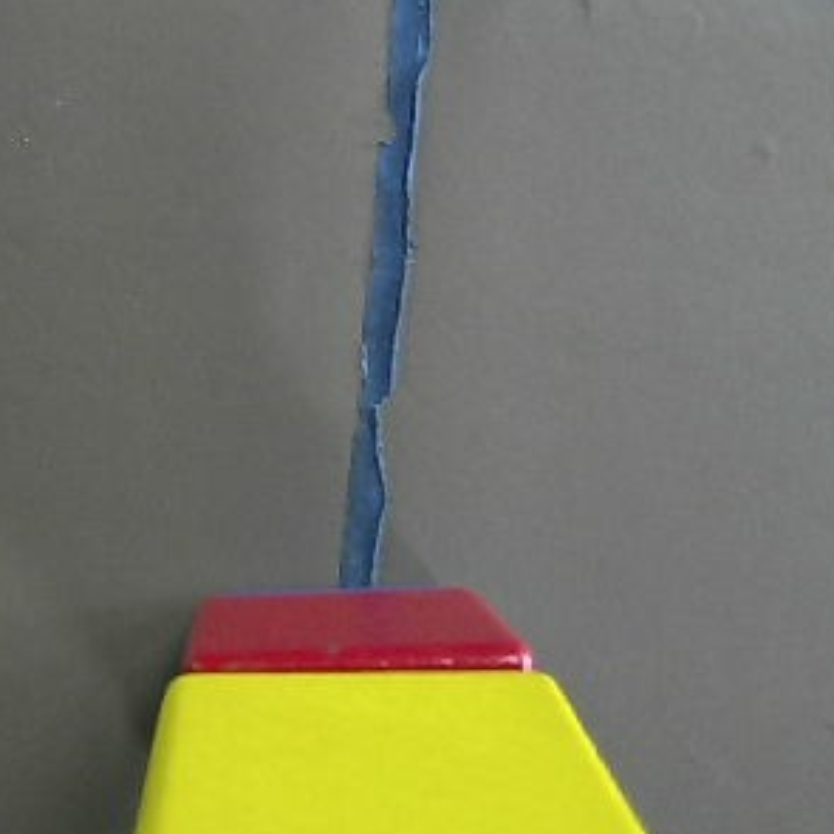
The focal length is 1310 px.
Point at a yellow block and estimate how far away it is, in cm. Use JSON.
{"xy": [261, 795], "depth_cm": 16.4}
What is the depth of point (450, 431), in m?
0.283
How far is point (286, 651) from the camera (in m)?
0.217
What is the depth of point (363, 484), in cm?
28.1
